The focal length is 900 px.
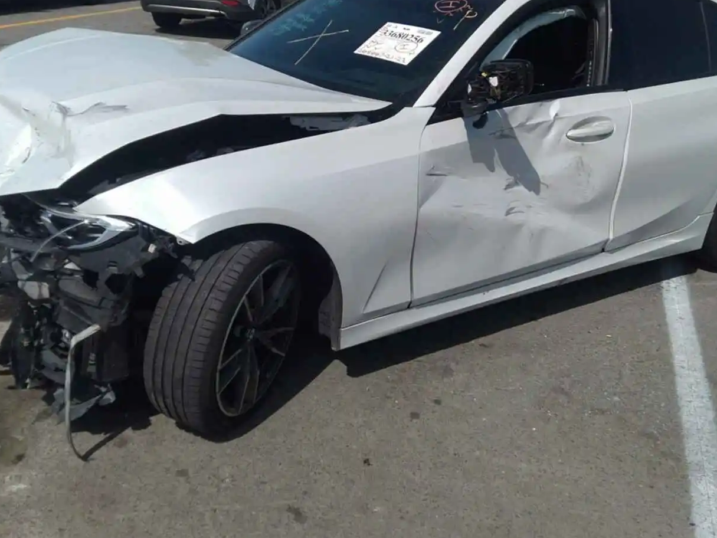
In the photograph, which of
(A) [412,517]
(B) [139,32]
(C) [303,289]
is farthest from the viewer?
(B) [139,32]

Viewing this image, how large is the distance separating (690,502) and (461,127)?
5.54 ft

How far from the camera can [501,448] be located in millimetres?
3562

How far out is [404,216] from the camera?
361 cm

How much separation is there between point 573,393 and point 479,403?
1.49 feet

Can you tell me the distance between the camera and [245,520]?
3.08 metres

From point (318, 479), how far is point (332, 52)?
6.63 ft

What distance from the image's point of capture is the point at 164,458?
3366 millimetres

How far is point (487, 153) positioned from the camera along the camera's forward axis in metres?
3.84

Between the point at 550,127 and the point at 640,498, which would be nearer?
the point at 640,498

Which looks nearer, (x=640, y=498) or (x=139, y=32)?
(x=640, y=498)

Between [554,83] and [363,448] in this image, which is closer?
[363,448]

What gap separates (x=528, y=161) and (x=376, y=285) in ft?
3.10

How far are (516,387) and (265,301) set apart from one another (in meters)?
1.26

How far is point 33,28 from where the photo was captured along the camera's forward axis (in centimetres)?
1382

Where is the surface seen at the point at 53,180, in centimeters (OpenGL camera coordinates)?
(-104, 30, -308)

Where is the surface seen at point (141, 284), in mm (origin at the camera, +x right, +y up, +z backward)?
(-782, -56, -3267)

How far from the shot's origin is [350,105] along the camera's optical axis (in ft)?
11.9

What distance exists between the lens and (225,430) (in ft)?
11.3

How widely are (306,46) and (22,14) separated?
1291 centimetres

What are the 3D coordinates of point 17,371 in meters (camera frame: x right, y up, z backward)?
(-1.30, -0.39, -3.45)

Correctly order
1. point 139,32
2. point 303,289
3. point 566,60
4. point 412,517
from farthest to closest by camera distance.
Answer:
1. point 139,32
2. point 566,60
3. point 303,289
4. point 412,517

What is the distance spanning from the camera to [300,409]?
374 cm
